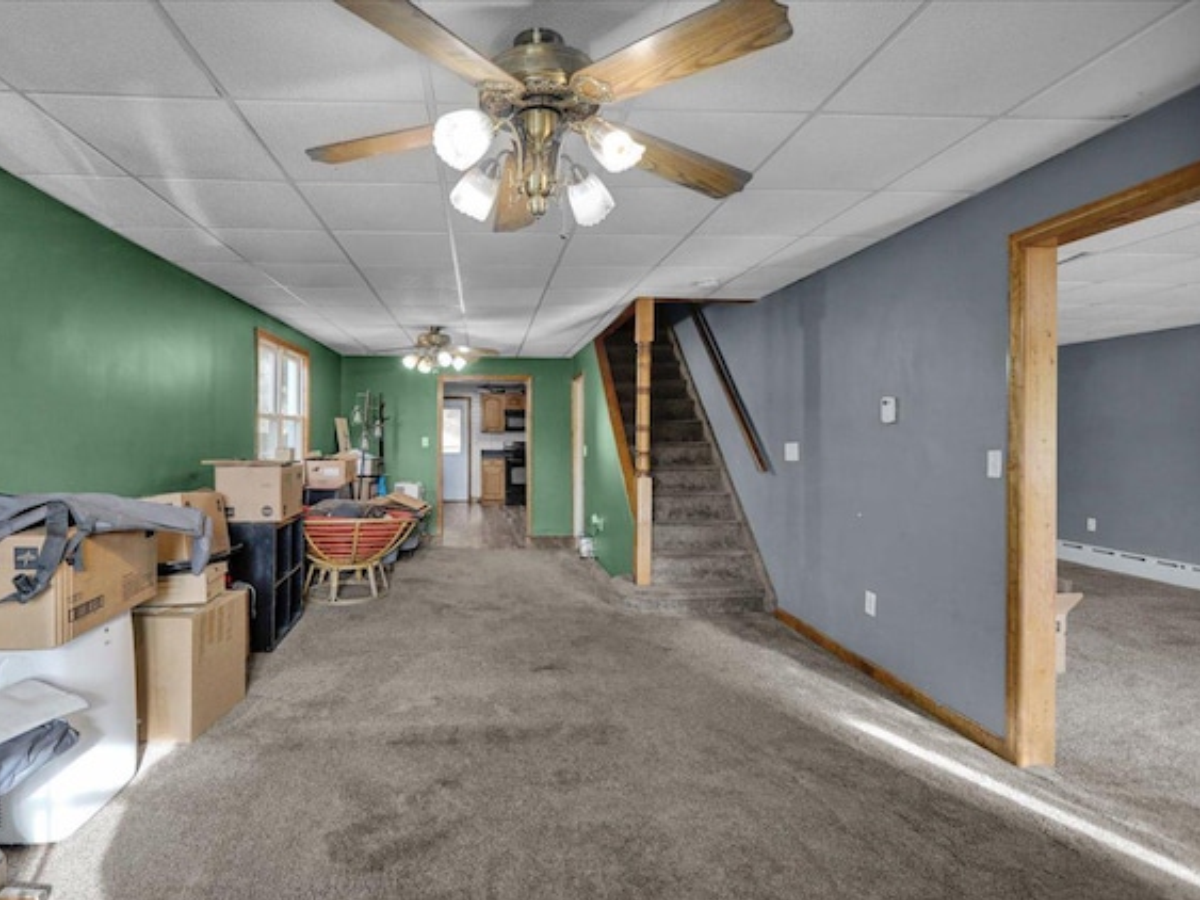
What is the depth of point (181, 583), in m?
2.484
